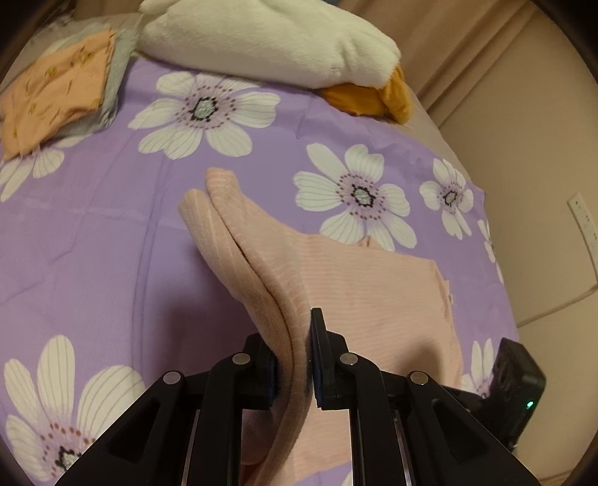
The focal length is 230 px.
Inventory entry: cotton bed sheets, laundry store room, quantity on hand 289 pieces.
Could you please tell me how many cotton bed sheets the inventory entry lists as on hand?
289 pieces
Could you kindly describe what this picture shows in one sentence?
A black two-fingered gripper is holding up part of a pale pink striped cloth above a purple sheet with large white flowers, with other folded fabrics near the far edge.
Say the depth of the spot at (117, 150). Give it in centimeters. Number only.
21.9
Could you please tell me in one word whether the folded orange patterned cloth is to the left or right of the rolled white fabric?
Left
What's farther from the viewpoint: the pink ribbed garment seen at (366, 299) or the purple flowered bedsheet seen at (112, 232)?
pink ribbed garment
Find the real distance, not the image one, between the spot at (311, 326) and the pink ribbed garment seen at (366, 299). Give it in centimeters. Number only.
16.9
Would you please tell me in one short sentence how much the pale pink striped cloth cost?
I'm sorry, but the photo doesn't show what it cost.
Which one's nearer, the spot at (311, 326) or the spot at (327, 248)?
spot at (311, 326)
